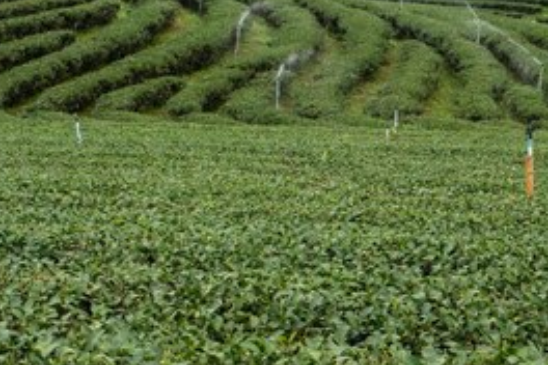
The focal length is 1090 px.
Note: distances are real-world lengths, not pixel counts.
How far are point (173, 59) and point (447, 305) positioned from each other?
32998 mm

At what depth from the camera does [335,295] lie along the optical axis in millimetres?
7941

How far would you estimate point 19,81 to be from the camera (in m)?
36.6

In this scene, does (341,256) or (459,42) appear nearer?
(341,256)

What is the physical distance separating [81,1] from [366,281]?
3903cm

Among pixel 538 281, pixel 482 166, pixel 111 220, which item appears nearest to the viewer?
pixel 538 281

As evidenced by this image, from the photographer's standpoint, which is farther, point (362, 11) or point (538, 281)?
point (362, 11)

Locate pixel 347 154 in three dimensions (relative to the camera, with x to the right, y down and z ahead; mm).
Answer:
(1534, -583, 22643)

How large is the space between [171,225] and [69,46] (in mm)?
29904

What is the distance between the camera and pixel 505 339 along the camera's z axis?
7203 mm

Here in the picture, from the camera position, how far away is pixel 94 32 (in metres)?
42.5

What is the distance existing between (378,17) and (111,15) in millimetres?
11662

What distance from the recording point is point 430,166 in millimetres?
20145

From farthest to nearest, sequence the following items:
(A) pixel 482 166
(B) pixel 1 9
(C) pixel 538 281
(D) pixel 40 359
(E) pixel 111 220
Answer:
(B) pixel 1 9 > (A) pixel 482 166 > (E) pixel 111 220 > (C) pixel 538 281 > (D) pixel 40 359

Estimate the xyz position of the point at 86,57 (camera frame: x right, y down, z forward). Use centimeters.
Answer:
(-675, -451, 3923)

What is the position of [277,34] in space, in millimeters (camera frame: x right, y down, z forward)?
(130, -6046, 44381)

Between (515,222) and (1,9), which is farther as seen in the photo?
(1,9)

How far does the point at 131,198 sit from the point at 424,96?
2436 cm

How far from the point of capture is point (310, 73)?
3996cm

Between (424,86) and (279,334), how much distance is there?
1277 inches

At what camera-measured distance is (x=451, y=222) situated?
12683 millimetres

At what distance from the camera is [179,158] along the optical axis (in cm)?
2128

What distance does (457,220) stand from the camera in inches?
509
